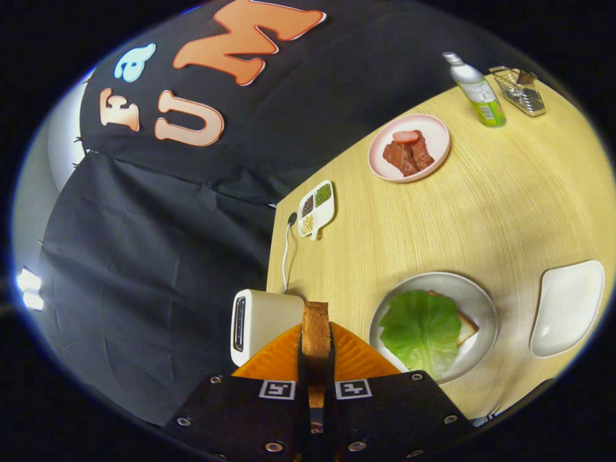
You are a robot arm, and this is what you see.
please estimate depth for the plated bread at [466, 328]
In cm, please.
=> 17.7cm
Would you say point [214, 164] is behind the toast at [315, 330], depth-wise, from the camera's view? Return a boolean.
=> true
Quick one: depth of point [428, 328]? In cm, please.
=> 21.4cm
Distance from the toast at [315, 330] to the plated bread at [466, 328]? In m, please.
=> 0.214m
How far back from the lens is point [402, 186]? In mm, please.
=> 385mm
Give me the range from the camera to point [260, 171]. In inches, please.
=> 34.7in
